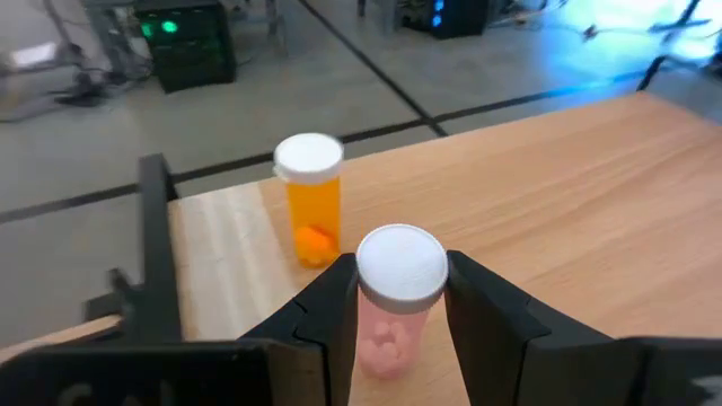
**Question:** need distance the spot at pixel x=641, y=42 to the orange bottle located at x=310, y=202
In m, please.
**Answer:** 4.211 m

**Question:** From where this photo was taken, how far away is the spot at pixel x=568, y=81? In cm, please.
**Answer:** 260.0 cm

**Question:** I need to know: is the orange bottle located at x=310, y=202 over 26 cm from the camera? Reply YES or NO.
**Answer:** NO

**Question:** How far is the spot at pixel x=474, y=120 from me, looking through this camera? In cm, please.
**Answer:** 218.9 cm

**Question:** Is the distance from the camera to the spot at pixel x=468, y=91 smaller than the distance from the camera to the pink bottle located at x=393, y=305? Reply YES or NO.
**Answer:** NO

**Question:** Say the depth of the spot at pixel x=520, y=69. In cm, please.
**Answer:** 273.8 cm

